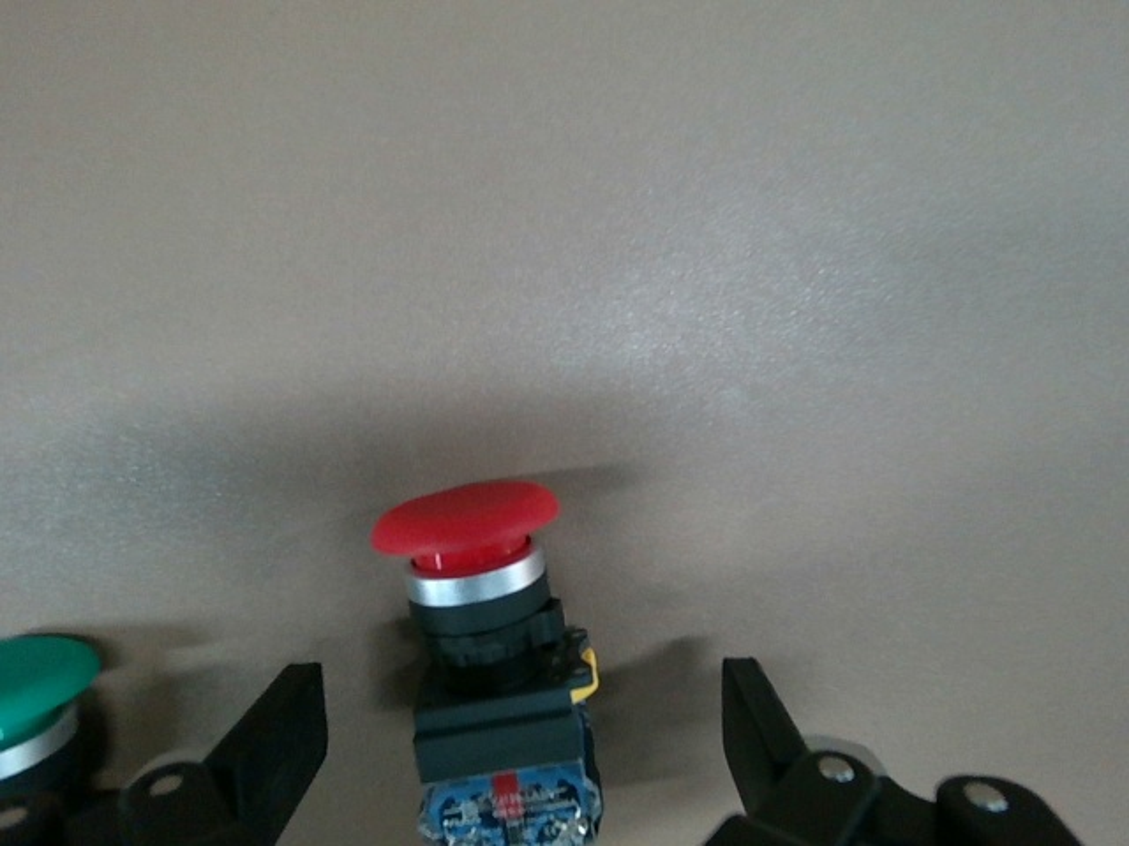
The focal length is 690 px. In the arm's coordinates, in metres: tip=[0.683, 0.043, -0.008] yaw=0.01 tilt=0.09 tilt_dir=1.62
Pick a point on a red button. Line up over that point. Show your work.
Red button: at (468, 520)
Where the gripper would land: (523, 674)
Gap right in the image ≈ -0.010 m
Gap up in the image ≈ 0.041 m
Image right, in the arm's axes = (cos(yaw), sin(yaw)) = (cos(0.01), sin(0.01)) = (1.000, 0.010)
Image up, in the arm's axes = (-sin(yaw), cos(yaw)) = (-0.010, 1.000)
Move = gap right · image right + gap up · image up = -0.010 · (1.000, 0.010) + 0.041 · (-0.010, 1.000) = (-0.010, 0.041) m
Target = tip + move = (0.683, 0.043) + (-0.010, 0.041) = (0.673, 0.084) m
Length of the move = √((-0.010)² + 0.041²) = 0.042 m
Lined up already (within 0.02 m)? 0.042 ≥ 0.02, so no
